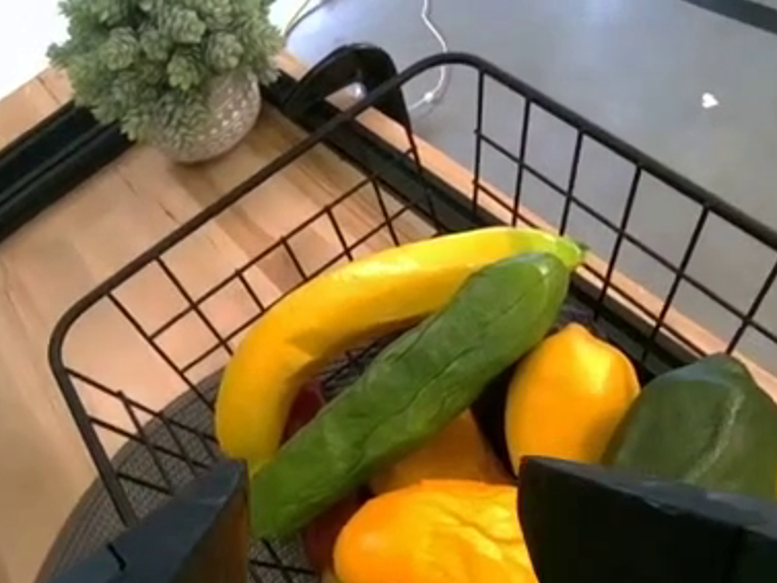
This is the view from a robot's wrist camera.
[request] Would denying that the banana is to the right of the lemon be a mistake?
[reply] No.
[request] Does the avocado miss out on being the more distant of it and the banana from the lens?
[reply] Yes.
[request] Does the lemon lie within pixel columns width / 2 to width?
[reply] Yes.
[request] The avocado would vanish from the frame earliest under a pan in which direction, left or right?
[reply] Left.
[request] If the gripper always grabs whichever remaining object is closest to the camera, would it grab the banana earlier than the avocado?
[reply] No.
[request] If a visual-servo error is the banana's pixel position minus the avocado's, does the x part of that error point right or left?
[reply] Left.
